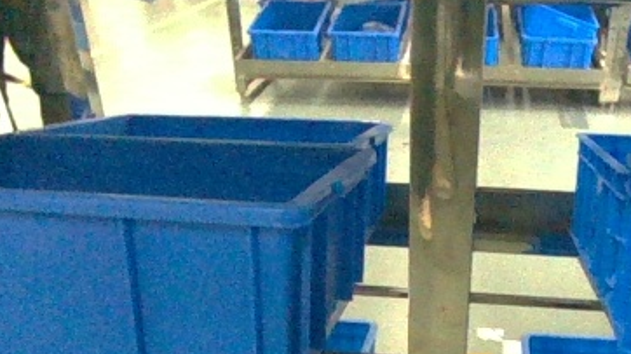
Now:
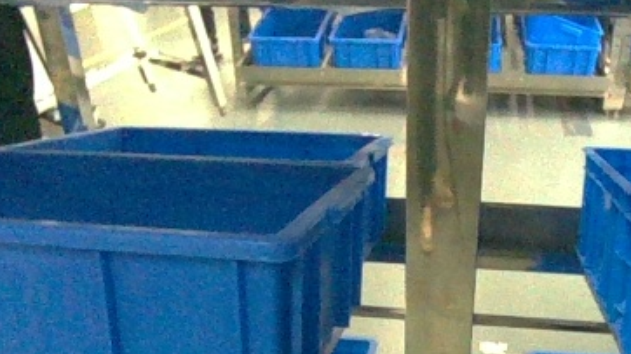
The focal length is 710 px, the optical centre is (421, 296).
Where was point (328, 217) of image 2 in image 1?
[334, 190]
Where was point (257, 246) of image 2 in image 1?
[269, 213]
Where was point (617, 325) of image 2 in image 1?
[608, 298]
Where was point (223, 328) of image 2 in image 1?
[238, 292]
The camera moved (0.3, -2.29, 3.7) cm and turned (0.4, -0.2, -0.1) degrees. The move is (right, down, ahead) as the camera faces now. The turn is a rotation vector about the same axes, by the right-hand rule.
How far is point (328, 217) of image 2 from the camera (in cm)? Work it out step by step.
Same point in image 1: (334, 190)
Lens distortion: small
With the camera's turn undone = (334, 190) rotated by (-0.4, 0.2, 0.1) degrees = (337, 195)
Disparity in y = 195 - 217 = -22 px
Pixels from centre = 195 - 296 = -101 px
Depth = (focal length × move down - pixels from centre × move ahead) / disparity = (710 × (-2.29) - (-101) × 3.7) / (-22) = (-1625.9 - (-373.7)) / (-22) = -1252.2 / (-22) = 56.9 cm
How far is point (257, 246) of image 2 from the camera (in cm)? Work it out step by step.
Same point in image 1: (269, 213)
Lens distortion: small
With the camera's turn undone = (269, 213) rotated by (-0.4, 0.2, 0.1) degrees = (272, 218)
Disparity in y = 218 - 246 = -28 px
Pixels from centre = 218 - 296 = -78 px
Depth = (focal length × move down - pixels from centre × move ahead) / disparity = (710 × (-2.29) - (-78) × 3.7) / (-28) = (-1625.9 - (-288.6)) / (-28) = -1337.3 / (-28) = 47.8 cm
